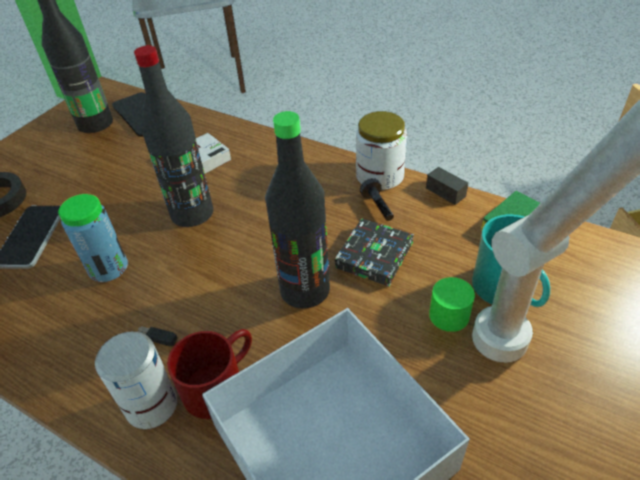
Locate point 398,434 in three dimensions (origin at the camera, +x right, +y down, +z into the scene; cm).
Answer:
(9.5, 23.4, 67.3)

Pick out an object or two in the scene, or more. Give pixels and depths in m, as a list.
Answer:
- phone (29, 237): 0.942 m
- bottle (172, 146): 0.835 m

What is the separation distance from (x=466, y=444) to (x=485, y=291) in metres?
0.265

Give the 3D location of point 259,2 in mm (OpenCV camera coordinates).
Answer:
(-379, -1489, 3502)

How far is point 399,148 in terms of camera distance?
3.071ft

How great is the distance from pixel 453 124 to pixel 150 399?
210.1cm

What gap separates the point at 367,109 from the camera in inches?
102.00

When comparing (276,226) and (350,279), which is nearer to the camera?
(276,226)

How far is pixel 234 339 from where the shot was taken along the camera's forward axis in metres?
0.705

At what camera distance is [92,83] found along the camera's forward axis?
110.9 centimetres

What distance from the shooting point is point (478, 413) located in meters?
0.690

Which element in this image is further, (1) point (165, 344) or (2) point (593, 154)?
(1) point (165, 344)

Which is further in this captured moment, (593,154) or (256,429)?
(256,429)

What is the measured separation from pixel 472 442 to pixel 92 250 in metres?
0.582

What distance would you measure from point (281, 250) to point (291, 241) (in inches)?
1.12

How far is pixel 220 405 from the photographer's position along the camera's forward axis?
670mm

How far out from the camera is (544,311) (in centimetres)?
79.2

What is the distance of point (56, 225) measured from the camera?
38.16 inches
